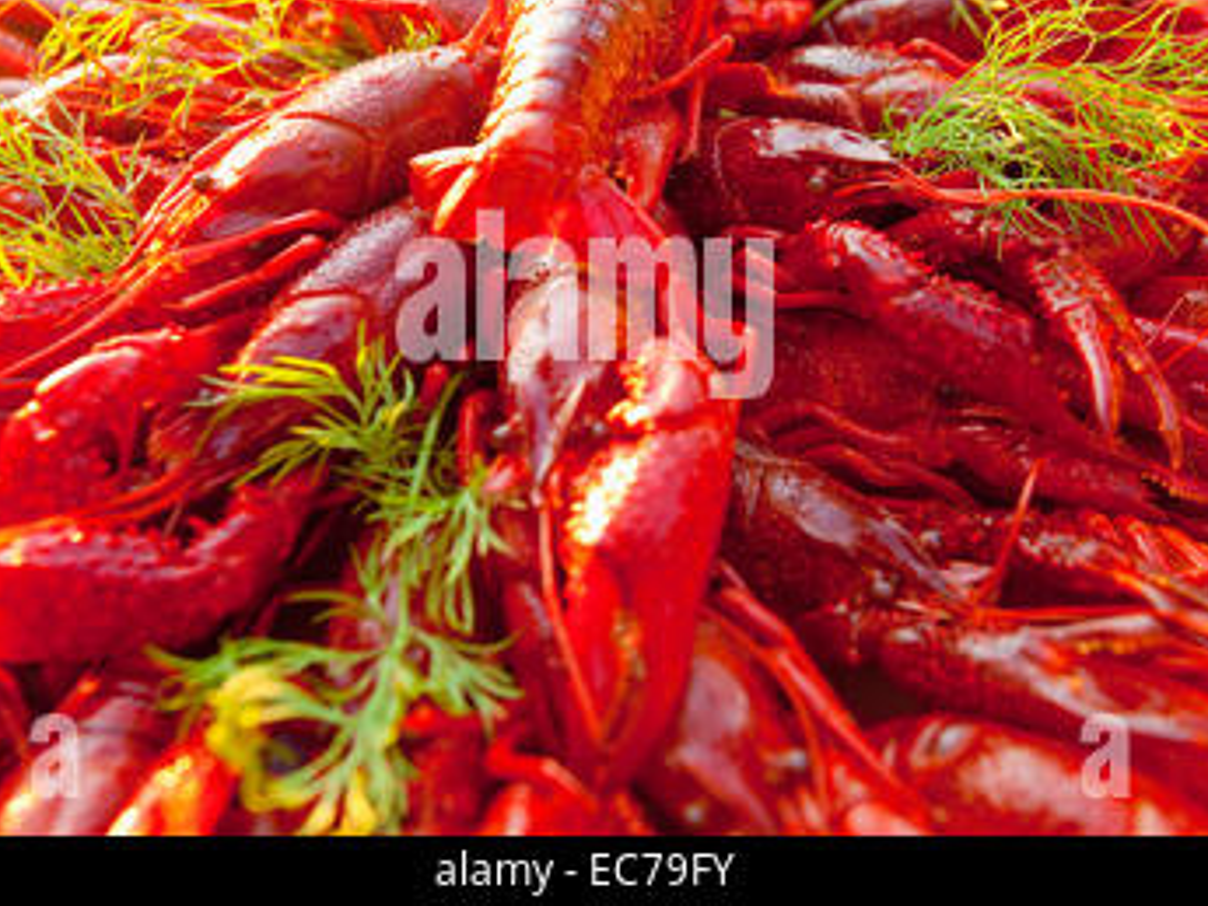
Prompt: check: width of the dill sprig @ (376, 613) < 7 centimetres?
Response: Yep.

